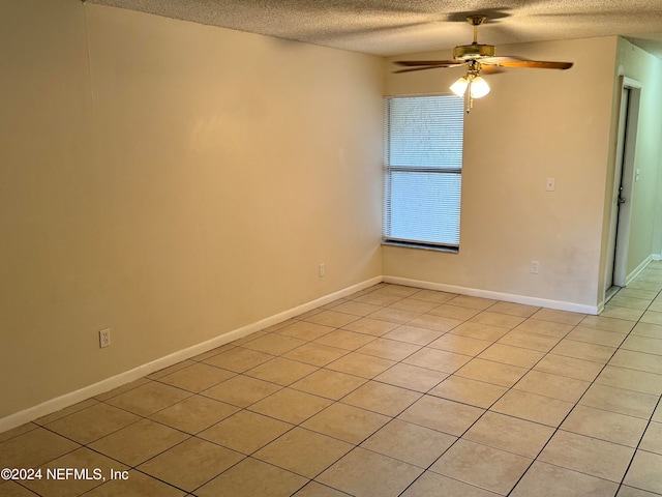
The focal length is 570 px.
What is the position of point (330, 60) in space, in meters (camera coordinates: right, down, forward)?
(0.00, -1.66, 5.03)

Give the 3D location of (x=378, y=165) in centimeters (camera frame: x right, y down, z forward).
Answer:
(49, -86, 589)

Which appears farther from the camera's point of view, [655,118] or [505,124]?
[655,118]

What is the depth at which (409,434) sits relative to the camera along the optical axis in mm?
2967

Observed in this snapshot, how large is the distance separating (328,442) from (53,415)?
5.19 feet

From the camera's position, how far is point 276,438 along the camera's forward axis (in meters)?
2.95

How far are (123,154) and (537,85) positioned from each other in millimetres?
3465

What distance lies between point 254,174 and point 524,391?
97.5 inches

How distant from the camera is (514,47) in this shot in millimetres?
4906

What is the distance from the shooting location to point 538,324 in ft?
15.5

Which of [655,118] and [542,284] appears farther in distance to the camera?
[655,118]

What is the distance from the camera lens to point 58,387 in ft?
10.7

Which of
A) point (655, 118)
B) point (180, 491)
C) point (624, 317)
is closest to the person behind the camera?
point (180, 491)

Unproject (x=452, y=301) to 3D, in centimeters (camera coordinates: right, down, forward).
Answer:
(116, 51, 541)

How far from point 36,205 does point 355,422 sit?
6.84 feet

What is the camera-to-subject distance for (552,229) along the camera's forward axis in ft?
16.5

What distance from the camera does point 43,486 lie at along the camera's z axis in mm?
2555

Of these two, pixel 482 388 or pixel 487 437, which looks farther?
pixel 482 388

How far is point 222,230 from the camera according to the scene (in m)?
4.19

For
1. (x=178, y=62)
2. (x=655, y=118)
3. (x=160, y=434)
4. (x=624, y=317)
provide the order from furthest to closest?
(x=655, y=118) → (x=624, y=317) → (x=178, y=62) → (x=160, y=434)

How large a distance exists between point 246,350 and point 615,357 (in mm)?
2628

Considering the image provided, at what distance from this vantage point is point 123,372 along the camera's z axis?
11.9 feet

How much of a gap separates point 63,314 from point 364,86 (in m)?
3.52
